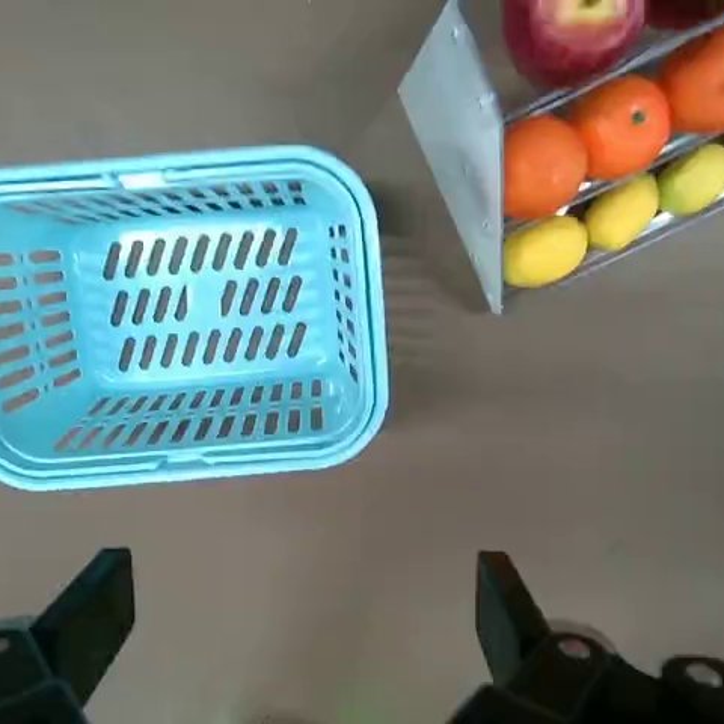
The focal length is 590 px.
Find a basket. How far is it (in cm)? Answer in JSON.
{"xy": [367, 302], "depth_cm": 42.2}
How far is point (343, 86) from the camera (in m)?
0.553
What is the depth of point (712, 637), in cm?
70.0
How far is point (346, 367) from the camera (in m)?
0.527
